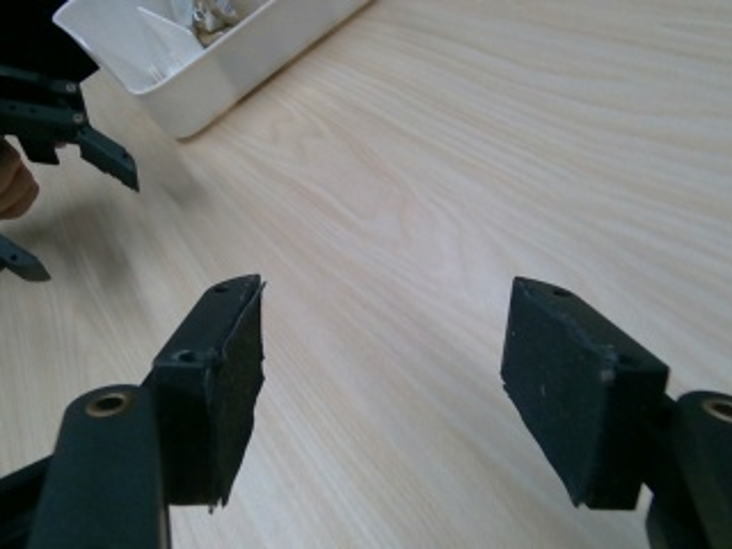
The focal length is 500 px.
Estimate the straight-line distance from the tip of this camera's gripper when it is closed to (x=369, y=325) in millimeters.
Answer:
110

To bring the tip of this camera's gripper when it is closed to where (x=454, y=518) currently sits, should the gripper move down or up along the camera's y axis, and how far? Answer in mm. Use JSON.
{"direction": "down", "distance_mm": 74}

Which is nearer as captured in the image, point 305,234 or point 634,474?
point 634,474

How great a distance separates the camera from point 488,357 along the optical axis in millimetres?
195

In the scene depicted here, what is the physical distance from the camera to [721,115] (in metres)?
0.23

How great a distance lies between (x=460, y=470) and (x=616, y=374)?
0.388ft

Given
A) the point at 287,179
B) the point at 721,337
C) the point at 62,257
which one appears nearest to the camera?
the point at 721,337

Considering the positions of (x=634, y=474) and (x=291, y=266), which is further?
(x=291, y=266)

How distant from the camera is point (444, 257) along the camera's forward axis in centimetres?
23.1

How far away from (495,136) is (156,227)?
21.9 centimetres

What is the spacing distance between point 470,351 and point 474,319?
1.5cm

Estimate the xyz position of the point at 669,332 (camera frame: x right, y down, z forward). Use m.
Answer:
(0.105, 0.020, 0.179)

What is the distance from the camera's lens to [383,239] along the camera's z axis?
0.821 feet

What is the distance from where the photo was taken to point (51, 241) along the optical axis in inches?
14.12

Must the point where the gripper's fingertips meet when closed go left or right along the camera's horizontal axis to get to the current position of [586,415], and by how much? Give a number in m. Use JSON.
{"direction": "right", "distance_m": 0.030}

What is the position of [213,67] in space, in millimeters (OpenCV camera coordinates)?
(-108, -147, 346)

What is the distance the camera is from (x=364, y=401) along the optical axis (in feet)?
0.66

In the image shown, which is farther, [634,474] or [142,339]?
[142,339]

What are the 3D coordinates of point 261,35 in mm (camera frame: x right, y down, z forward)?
(-76, -174, 356)

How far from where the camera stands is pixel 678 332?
0.585ft

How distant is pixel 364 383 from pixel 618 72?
20.8cm

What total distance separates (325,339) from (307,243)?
0.207 feet

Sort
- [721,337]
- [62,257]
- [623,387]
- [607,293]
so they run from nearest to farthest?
[623,387]
[721,337]
[607,293]
[62,257]

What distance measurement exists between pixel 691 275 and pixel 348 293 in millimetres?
136

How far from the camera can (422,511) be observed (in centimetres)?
17.0

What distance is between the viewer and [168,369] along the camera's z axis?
6.8 cm

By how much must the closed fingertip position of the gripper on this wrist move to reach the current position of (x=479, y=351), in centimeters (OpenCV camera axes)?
(4.2, 2.4, 8.5)
